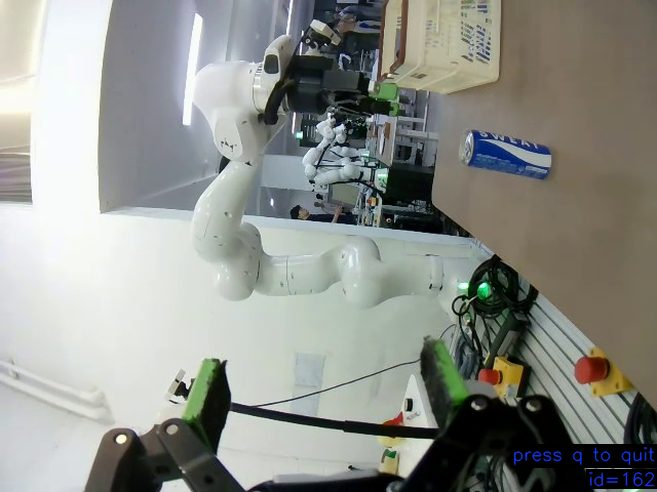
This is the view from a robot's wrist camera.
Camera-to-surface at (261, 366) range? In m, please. roughly 2.16 m
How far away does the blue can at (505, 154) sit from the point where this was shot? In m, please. roughly 0.46 m
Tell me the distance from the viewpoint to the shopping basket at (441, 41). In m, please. roughly 0.60 m
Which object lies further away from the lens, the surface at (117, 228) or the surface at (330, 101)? the surface at (117, 228)
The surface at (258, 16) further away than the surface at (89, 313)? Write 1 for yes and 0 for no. 1
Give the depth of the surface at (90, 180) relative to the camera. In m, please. roughly 1.78 m
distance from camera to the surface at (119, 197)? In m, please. roughly 2.04 m
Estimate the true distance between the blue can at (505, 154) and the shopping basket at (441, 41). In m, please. roughly 0.31 m
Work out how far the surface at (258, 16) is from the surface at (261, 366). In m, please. roughly 3.92 m
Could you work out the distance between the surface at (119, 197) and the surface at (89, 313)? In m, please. roughly 0.79 m
